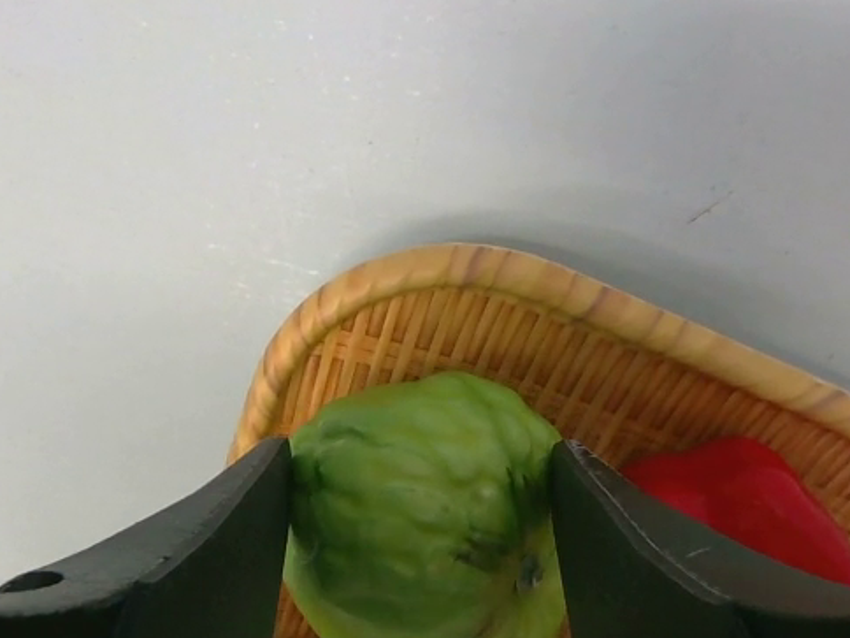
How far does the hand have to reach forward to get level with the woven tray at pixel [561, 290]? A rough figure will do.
The woven tray at pixel [561, 290] is 4 cm ahead.

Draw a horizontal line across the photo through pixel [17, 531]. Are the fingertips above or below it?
In the photo, the fingertips are above pixel [17, 531].

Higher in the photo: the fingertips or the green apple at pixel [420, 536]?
In the photo, the fingertips appear higher than the green apple at pixel [420, 536].

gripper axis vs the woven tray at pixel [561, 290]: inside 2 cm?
no

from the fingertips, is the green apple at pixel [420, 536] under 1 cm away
no

